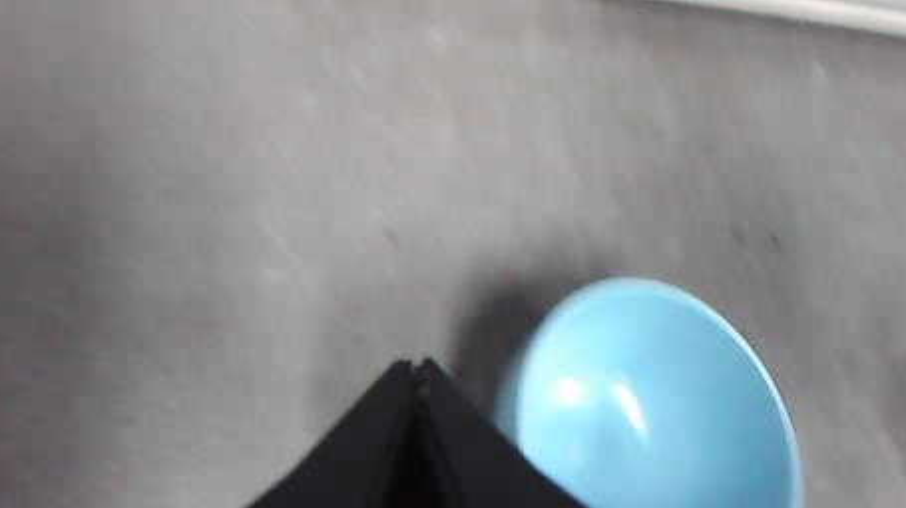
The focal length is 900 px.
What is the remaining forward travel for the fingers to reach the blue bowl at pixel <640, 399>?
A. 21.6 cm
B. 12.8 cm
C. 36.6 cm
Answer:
A.
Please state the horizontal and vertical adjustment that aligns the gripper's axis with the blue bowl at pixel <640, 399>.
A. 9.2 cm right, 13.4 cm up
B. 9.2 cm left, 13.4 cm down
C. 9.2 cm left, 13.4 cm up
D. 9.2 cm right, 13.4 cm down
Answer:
D.
